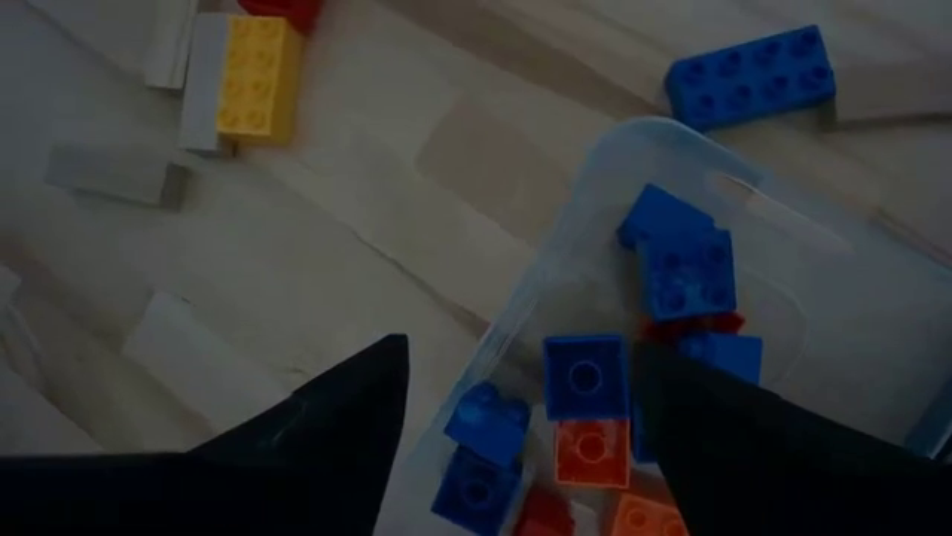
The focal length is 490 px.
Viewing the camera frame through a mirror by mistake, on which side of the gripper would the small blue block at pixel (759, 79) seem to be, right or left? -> left
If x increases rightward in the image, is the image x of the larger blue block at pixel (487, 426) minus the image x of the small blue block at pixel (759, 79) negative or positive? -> negative
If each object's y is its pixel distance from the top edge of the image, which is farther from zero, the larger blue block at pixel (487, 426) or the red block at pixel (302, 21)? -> the larger blue block
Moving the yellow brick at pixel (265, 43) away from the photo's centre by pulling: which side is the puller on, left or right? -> left
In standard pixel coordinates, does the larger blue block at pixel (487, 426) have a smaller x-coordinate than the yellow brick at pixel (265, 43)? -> no
